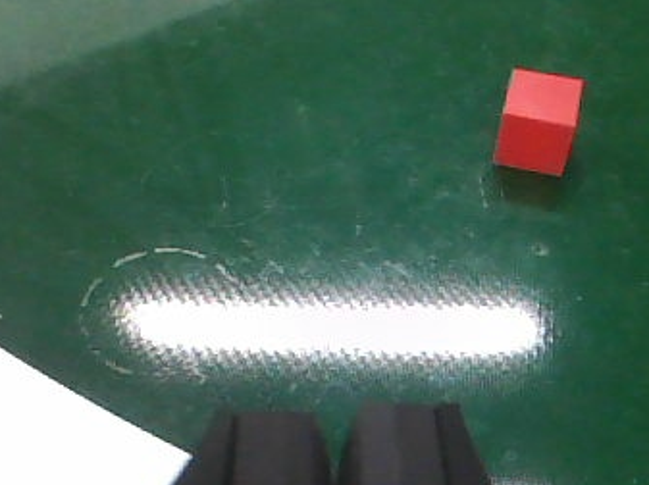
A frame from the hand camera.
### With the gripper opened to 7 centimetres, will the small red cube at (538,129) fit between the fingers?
yes

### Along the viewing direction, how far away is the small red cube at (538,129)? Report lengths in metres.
about 0.449 metres

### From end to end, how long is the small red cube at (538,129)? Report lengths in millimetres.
about 48 millimetres

